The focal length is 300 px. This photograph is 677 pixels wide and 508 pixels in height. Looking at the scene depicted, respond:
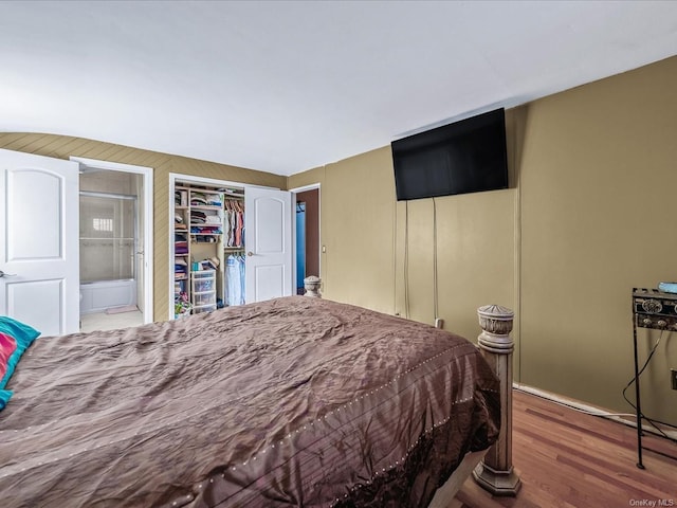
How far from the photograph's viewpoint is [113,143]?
10.7 feet

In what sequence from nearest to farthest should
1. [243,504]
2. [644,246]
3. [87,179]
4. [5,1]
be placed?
[243,504] < [5,1] < [644,246] < [87,179]

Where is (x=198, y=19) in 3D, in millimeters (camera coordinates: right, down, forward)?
(-679, -1135, 1472)

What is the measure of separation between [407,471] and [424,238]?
7.74 ft

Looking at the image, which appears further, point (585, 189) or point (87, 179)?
point (87, 179)

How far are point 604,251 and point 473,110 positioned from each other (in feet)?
4.62

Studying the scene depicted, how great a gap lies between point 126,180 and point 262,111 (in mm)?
4512

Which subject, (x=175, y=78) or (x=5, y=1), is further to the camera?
(x=175, y=78)

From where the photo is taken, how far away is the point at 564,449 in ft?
5.62

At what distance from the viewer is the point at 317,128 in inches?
113

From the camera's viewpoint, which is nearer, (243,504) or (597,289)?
(243,504)

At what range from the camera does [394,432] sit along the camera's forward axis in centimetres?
93

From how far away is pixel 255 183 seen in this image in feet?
14.7

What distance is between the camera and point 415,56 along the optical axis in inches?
69.5

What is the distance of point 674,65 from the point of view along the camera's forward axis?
1.79 meters

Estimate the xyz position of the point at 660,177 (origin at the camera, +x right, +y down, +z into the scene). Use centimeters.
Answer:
(194, -46, 183)

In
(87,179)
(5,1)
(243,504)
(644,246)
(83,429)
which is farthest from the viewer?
(87,179)

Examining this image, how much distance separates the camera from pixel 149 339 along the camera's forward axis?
1.44 meters

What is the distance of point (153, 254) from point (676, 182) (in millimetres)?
4522

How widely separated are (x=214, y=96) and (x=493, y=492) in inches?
115

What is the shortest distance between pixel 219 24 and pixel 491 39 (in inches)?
55.4

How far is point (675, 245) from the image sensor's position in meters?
1.79

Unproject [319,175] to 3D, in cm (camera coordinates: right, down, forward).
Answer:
(-26, -111, 426)
